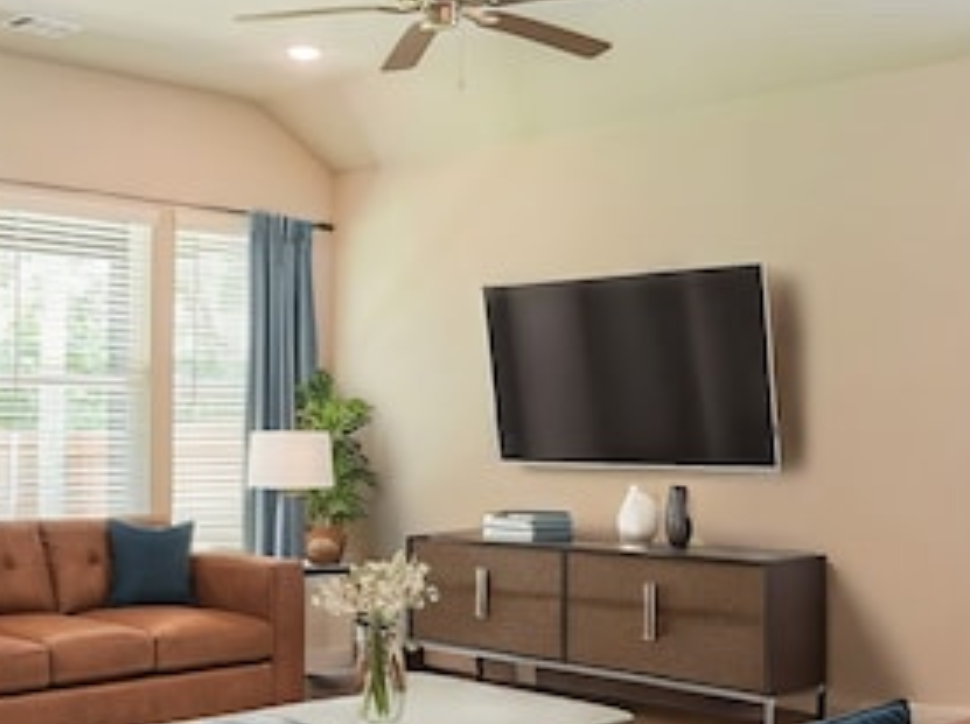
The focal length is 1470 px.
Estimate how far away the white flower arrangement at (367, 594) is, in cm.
425.0
